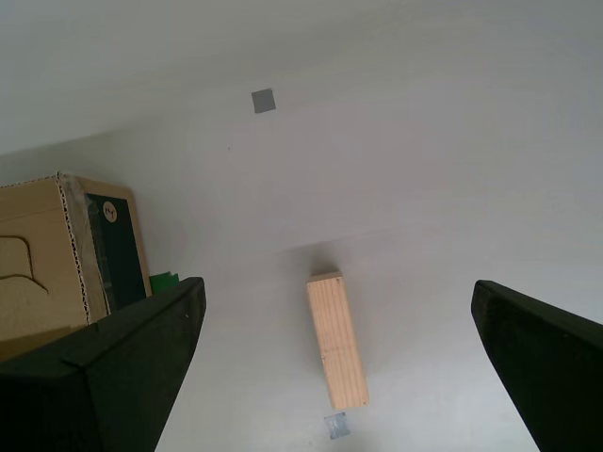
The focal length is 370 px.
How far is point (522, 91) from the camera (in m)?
0.403
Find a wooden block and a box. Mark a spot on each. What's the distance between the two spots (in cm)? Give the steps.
Wooden block: pixel (346, 381), depth: about 35.0 cm
Box: pixel (80, 282), depth: about 29.2 cm
Difference across the image: about 24.1 cm
Depth difference = 35.0 - 29.2 = 5.8 cm
Distance = sqrt(difference across the image^2 + depth difference^2) = sqrt(24.1^2 + 5.8^2) = 24.8 cm
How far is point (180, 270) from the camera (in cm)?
42.5
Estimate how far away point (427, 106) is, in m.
0.410
